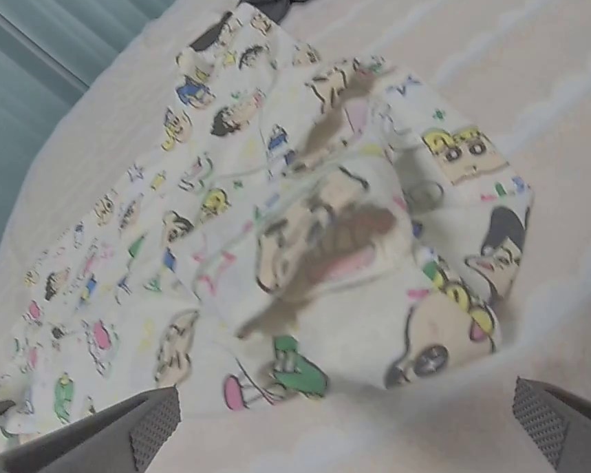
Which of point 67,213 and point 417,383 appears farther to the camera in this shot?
point 67,213

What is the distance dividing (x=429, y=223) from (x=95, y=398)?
0.908 feet

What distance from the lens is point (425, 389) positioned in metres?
0.130

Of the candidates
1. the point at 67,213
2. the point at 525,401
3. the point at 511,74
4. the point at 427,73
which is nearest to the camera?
the point at 525,401

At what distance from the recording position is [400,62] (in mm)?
233

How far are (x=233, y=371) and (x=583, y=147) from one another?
19.9cm

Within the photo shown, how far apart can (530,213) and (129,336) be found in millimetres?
270

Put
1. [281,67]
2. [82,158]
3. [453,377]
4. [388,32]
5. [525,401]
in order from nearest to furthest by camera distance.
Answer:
[525,401] < [453,377] < [388,32] < [281,67] < [82,158]

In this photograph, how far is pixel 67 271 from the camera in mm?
435

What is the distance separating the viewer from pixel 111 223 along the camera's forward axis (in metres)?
0.395

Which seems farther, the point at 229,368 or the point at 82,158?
the point at 82,158

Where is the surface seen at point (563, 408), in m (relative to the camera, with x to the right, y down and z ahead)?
(0.060, 0.041, 0.063)

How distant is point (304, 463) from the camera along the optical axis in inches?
5.69

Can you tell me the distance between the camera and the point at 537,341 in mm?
114

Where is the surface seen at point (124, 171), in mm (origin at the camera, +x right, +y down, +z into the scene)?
(-235, -86, 463)

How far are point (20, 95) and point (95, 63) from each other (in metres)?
0.390

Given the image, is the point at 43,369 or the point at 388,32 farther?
the point at 43,369

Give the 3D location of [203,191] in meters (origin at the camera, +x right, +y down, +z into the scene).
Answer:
(-0.076, -0.036, 0.288)

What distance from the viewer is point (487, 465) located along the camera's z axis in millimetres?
109

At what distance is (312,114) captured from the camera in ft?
0.742

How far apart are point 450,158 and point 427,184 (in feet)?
0.068

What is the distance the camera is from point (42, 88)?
1340 millimetres

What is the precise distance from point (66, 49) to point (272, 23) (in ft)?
4.685
